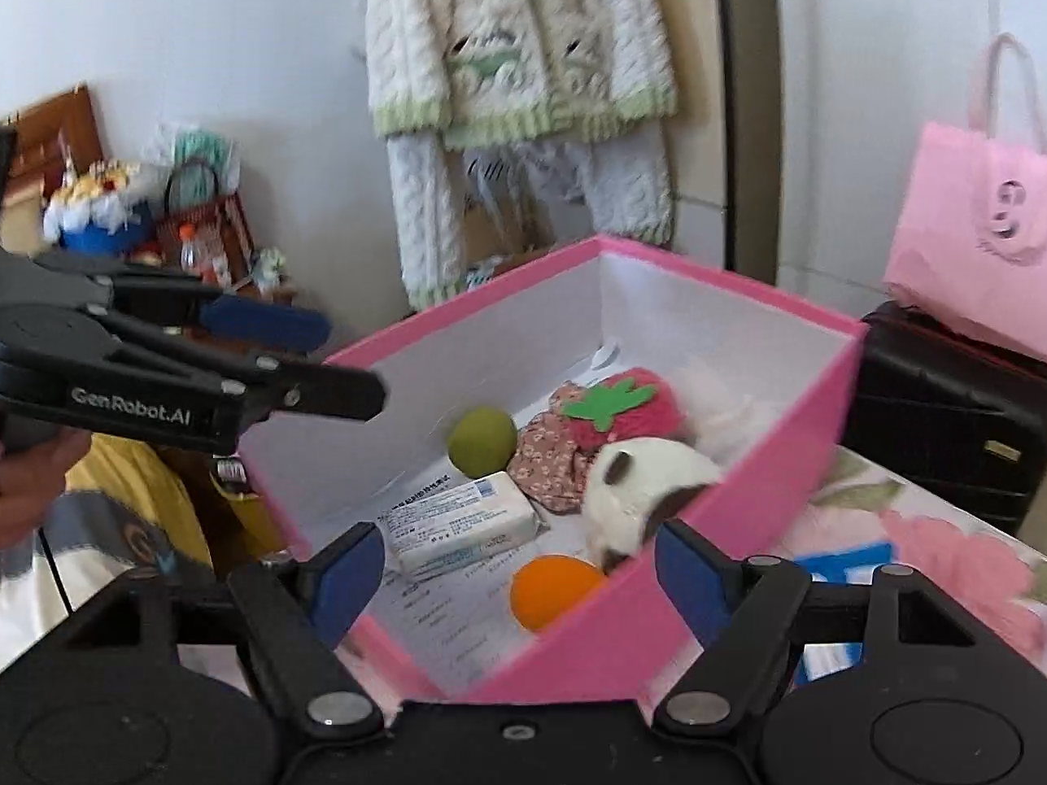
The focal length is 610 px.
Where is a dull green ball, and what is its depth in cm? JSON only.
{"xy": [482, 439], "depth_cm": 37.1}
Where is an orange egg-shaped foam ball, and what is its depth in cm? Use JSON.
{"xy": [557, 590], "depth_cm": 27.5}
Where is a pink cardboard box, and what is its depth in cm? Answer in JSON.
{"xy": [619, 637], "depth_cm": 20.4}
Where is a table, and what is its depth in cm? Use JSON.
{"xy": [996, 553], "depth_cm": 27.3}
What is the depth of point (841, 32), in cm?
70.2
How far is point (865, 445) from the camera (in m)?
0.76
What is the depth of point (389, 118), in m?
0.86
